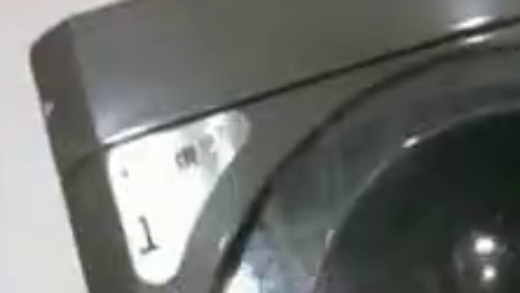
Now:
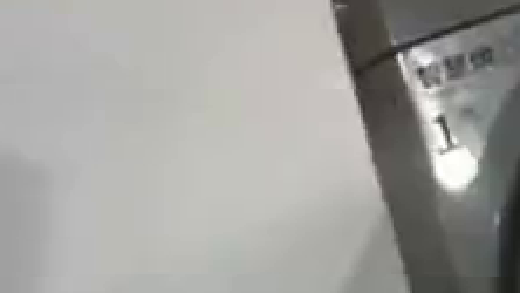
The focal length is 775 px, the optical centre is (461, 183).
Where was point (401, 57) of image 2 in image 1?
[107, 157]
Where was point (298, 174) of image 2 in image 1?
[72, 267]
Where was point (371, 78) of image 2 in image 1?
[78, 181]
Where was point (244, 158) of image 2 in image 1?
[11, 252]
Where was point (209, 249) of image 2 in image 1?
out of view
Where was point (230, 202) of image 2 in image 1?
out of view
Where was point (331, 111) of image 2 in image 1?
hidden
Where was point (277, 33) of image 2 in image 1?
hidden
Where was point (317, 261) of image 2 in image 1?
out of view
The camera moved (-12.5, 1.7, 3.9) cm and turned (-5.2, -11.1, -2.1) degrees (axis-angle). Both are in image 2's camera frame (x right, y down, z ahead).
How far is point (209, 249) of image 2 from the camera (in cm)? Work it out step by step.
Match in image 1: out of view, so can't triangulate
Depth ≈ 154.6 cm
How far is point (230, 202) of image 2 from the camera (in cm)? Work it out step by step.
Match in image 1: out of view, so can't triangulate
Depth ≈ 156.4 cm
